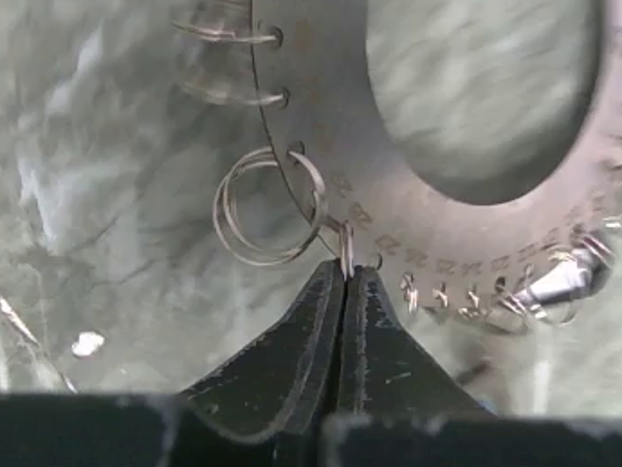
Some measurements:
| camera depth of the spot at [595, 402] | 10.2 in |
| camera-to-spot at [350, 73] distance | 6.6 in |
| the spot at [420, 163] or the spot at [24, 267] nearer camera | the spot at [24, 267] |
| the spot at [487, 253] depth | 7.8 in |
| the spot at [24, 267]–the spot at [487, 253] distance | 4.7 in |
